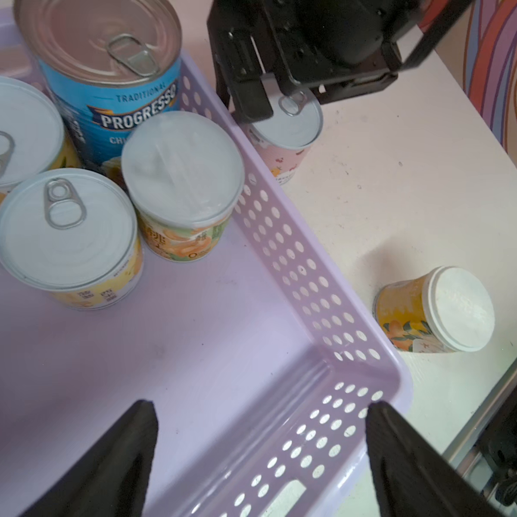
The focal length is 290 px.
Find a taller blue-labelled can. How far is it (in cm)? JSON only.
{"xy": [113, 102], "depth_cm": 16.5}
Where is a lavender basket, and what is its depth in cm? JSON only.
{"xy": [297, 268], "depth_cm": 23.5}
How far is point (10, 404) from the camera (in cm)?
19.0
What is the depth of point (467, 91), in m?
0.517
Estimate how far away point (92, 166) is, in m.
0.224
